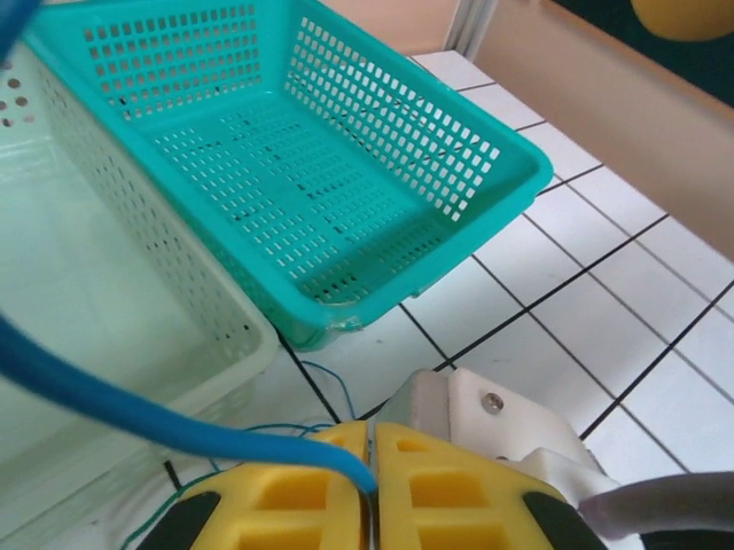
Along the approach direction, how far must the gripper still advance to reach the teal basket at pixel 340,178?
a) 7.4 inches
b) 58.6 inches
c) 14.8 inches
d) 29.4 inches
c
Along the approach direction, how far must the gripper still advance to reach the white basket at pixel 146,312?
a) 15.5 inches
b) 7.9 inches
b
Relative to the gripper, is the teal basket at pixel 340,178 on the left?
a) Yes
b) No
a
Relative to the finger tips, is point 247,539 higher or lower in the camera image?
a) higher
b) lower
b
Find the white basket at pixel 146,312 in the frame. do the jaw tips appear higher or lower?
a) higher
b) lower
b
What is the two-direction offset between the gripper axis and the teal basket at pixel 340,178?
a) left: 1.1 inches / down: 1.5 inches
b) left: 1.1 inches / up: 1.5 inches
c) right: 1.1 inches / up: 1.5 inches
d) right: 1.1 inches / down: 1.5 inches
a
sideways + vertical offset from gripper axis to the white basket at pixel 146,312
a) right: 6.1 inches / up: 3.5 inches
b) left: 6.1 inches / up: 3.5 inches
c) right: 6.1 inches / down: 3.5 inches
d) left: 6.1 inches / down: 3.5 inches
d
